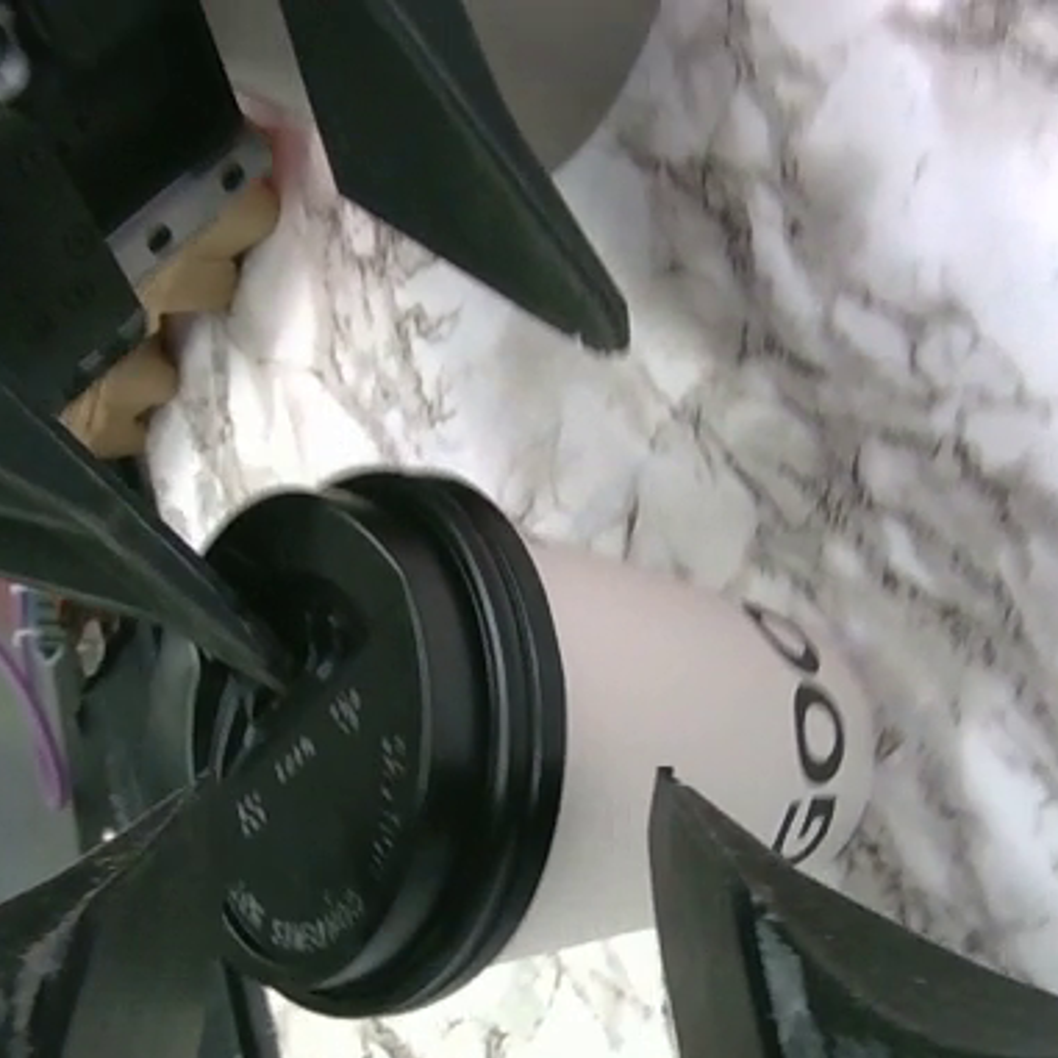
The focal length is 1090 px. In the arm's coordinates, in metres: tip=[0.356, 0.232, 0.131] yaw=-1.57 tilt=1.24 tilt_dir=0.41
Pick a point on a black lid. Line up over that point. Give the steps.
Black lid: pixel (401, 831)
Going straight down, the gripper lands at: (435, 816)
Error right in the image ≈ -0.001 m
Error up in the image ≈ -0.002 m
Image right, in the arm's axes = (cos(yaw), sin(yaw)) = (cos(-1.57), sin(-1.57)) = (0.001, -1.000)
Image up, in the arm's axes = (-sin(yaw), cos(yaw)) = (1.000, 0.001)
Move = error right · image right + error up · image up = -0.001 · (0.001, -1.000) + (-0.002) · (1.000, 0.001) = (-0.002, 0.001) m
Goal = tip + move = (0.356, 0.232) + (-0.002, 0.001) = (0.354, 0.233) m
Distance to move = √((-0.002)² + 0.001²) = 0.002 m
Lined up before the move (within 0.02 m)? 0.002 < 0.02, so yes
